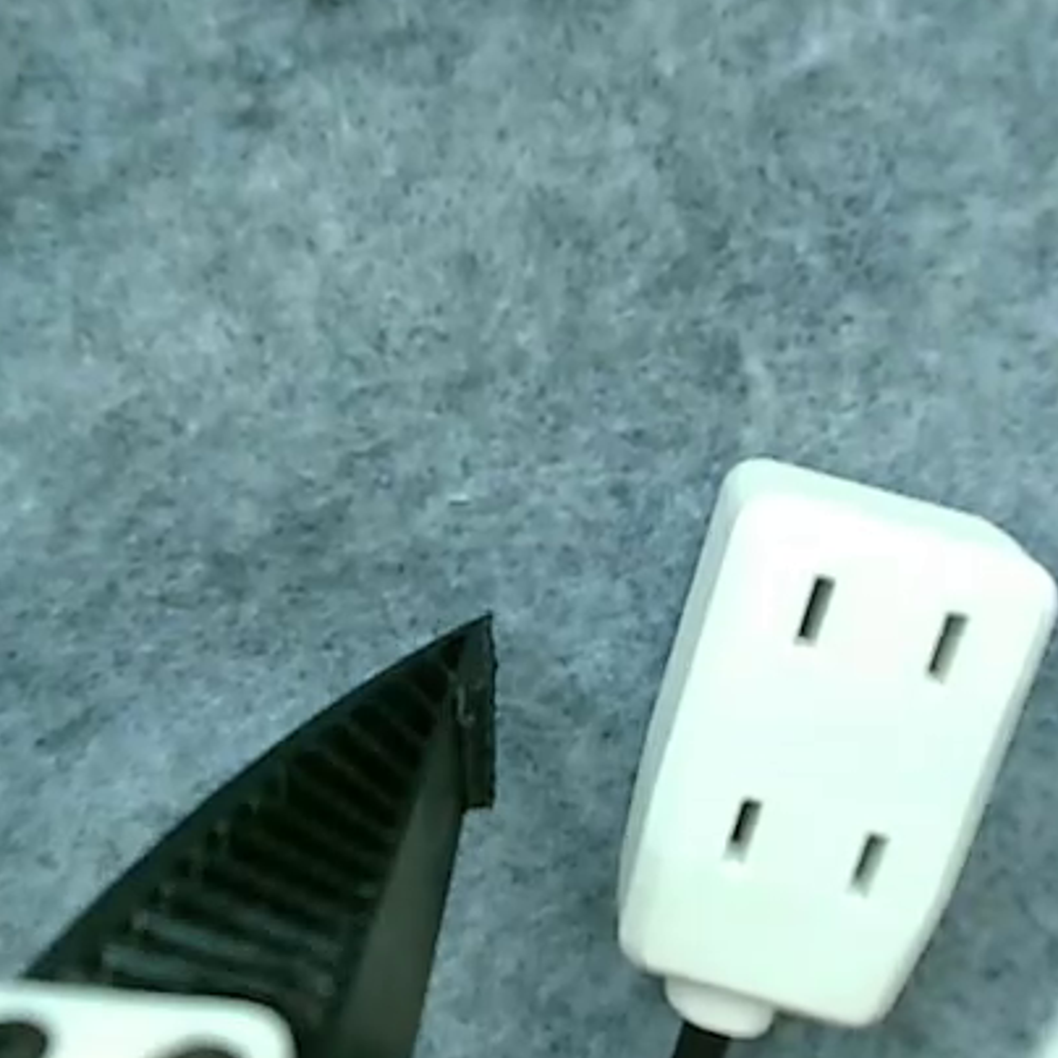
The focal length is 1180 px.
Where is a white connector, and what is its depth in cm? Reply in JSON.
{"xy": [862, 627], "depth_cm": 10.7}
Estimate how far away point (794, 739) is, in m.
0.109
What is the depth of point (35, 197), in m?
0.116
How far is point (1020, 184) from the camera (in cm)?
11.4
